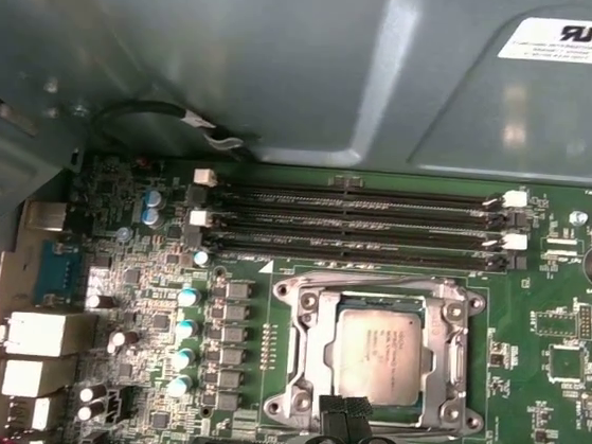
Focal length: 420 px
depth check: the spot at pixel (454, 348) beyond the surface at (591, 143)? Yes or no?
yes
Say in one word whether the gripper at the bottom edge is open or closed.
Closed
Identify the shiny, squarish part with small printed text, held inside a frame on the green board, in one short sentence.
It is a CPU seated in its socket.
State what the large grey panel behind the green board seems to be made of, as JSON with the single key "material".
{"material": "metal"}
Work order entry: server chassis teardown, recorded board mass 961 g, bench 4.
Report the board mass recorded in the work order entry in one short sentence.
The recorded board mass is 961 g.
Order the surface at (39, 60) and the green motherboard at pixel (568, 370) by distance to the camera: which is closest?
the surface at (39, 60)
